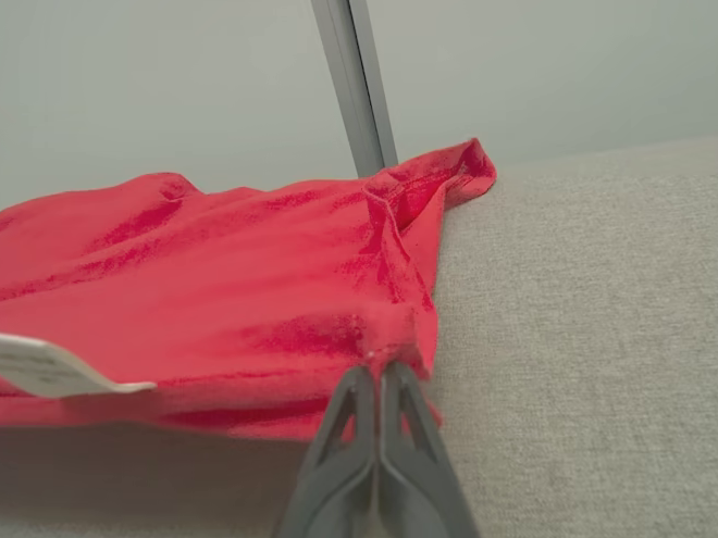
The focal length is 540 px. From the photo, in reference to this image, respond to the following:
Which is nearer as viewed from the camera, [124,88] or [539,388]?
[539,388]

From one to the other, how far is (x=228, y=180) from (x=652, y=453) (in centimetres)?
70.4

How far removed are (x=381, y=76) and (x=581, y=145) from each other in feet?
0.811

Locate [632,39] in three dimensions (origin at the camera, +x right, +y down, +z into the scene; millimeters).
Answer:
(285, -238, 581)

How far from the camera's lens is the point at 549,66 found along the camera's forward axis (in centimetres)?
61.1

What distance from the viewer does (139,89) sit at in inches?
28.84

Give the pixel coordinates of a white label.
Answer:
[39, 364]

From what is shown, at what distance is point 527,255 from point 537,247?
0.034ft

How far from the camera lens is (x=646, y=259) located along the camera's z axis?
0.781ft

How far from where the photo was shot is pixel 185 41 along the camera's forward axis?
688mm

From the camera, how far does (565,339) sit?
0.204 m

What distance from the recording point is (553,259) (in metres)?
0.254

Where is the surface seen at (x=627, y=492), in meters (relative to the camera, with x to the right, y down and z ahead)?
(0.077, 0.064, 0.146)

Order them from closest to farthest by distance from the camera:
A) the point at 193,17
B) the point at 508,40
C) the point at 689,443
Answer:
the point at 689,443 < the point at 508,40 < the point at 193,17

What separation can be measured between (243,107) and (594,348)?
62.0cm

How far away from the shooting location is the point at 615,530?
0.452 ft

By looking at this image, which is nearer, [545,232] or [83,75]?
[545,232]

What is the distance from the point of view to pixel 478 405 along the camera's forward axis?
0.185 m
